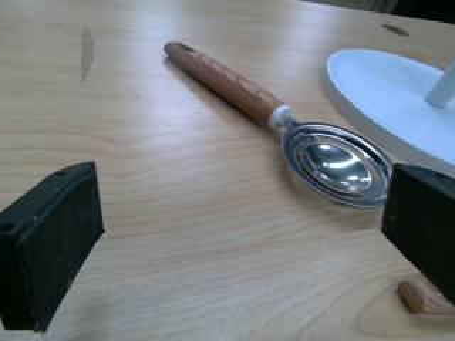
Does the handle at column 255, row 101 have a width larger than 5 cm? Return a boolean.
False
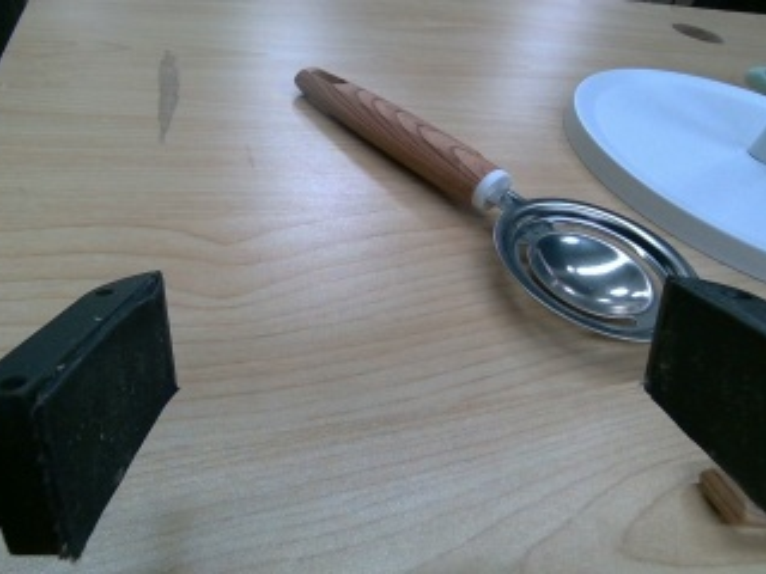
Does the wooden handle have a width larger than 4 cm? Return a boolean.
False
